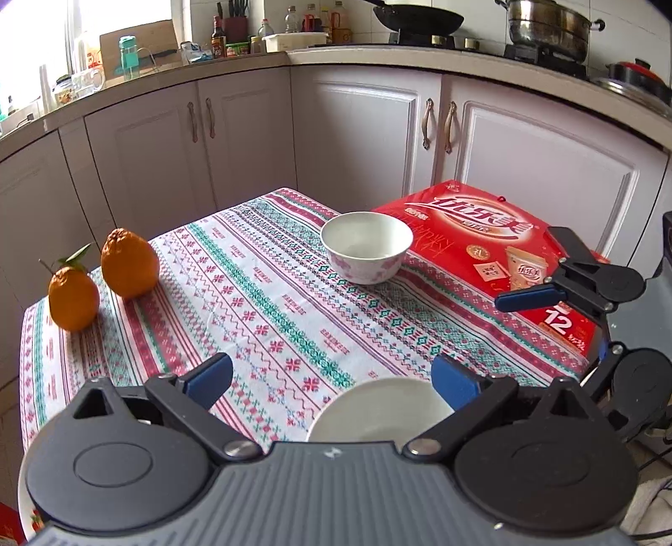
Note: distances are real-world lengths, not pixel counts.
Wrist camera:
Point (198, 116) and point (578, 152) are 108.2 cm apart.
A string stretched from point (102, 150) to point (251, 108) would measure 54.4 cm.
From point (409, 261) to point (314, 272) it is 12.9 cm.
The range from the camera to point (102, 150) is 68.3 cm.
When point (198, 116) and point (314, 272) are compared by distance to the camera, the closer is point (314, 272).
The depth at point (251, 108) is 97.4 cm.
In this image, the depth of point (534, 69) is roughly 42.6 cm.
